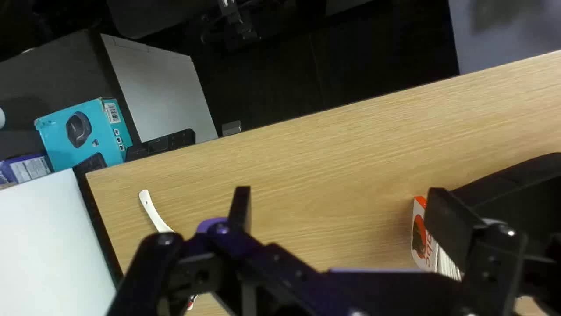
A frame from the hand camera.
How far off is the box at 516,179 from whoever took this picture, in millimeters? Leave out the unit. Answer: 412
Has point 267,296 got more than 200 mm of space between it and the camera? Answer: no
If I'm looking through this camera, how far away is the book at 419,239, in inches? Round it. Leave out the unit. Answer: 18
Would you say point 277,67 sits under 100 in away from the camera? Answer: yes
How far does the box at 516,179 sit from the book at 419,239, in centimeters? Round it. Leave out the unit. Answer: 14
